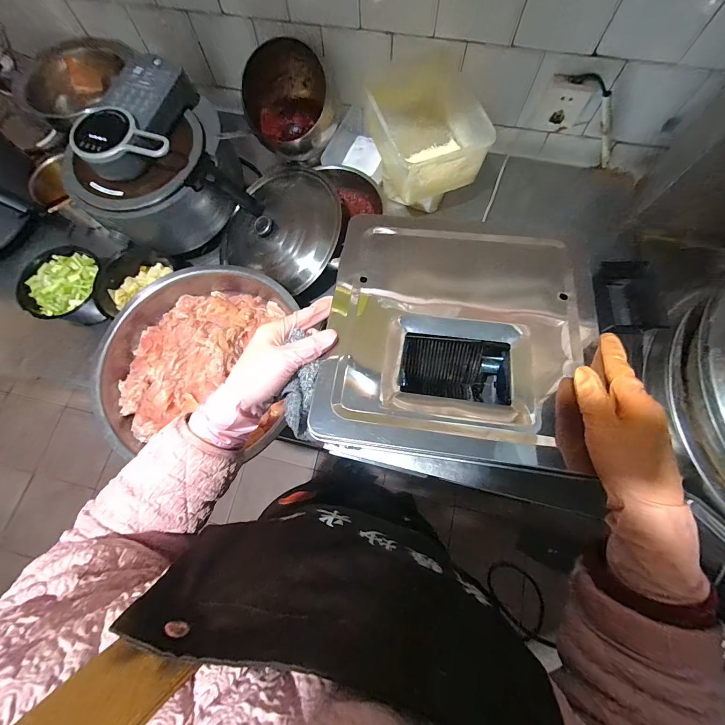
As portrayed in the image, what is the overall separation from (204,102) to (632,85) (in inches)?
34.58

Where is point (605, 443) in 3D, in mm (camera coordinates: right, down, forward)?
(196, 66, 264)

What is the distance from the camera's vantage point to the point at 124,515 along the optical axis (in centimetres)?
31.4

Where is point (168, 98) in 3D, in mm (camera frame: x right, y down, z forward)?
(-376, -514, 635)

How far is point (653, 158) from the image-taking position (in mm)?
765

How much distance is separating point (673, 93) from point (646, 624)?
949 mm

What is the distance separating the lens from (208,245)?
763mm

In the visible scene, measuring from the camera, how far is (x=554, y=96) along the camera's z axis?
702 millimetres

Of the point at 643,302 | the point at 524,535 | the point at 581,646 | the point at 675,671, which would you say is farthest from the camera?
the point at 524,535

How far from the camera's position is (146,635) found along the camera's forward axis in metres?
0.157

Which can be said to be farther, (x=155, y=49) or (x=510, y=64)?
(x=155, y=49)

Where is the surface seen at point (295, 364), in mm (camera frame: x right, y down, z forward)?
(-65, 2, 316)

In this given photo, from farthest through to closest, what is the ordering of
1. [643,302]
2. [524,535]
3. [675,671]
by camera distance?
[524,535] → [643,302] → [675,671]

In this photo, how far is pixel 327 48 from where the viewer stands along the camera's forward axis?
0.728 meters

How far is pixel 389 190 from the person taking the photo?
0.790 meters

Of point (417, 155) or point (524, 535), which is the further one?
point (524, 535)

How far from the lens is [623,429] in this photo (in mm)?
257

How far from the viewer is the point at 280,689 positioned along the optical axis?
0.144m

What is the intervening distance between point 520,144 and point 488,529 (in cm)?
124.5

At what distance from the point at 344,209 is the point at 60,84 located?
76.9 centimetres

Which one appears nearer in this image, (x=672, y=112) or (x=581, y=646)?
(x=581, y=646)

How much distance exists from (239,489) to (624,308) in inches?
34.13

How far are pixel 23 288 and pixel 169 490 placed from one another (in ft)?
2.309
